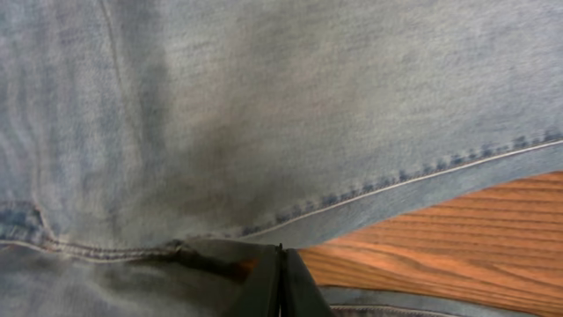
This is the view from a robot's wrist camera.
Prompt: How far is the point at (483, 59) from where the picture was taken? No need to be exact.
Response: 0.18 metres

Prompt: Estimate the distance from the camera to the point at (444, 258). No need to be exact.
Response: 0.21 metres

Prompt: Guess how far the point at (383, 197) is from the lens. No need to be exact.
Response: 0.21 metres

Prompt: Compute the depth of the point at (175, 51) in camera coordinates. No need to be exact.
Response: 0.19 metres

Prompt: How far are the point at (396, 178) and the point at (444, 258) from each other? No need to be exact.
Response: 0.07 metres

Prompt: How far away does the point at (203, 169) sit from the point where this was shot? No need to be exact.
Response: 0.21 metres

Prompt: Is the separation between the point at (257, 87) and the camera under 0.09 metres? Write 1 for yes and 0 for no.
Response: 0

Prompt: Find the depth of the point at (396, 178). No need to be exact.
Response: 0.20 metres

